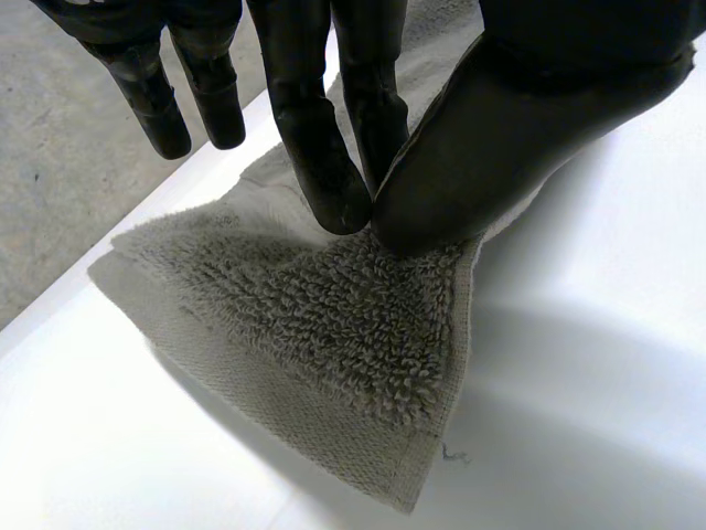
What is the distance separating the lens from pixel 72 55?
0.517 meters

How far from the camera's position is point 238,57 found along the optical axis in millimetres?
641

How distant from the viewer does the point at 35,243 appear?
20.64 inches

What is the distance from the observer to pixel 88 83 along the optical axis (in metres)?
0.532

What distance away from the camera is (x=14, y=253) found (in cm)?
51.4

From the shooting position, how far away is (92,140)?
54.4 centimetres

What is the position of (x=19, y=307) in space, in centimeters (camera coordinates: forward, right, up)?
(52.2, -40.8, -4.7)

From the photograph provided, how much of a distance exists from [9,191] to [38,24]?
0.194 m

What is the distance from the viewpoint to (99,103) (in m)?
0.542

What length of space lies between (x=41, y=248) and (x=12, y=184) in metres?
0.080

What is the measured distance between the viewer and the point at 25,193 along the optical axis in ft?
1.675

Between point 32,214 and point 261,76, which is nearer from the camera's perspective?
point 32,214

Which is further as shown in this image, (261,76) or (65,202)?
(261,76)

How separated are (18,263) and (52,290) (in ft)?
0.165

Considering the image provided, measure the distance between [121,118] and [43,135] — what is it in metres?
0.091

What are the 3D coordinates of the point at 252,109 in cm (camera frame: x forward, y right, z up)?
(63.5, -15.0, 23.4)

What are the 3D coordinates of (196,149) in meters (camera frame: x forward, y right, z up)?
(0.625, -0.228, 0.173)

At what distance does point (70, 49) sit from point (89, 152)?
120 millimetres

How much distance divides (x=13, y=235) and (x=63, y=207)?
0.062 metres

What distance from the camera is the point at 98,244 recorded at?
559 millimetres
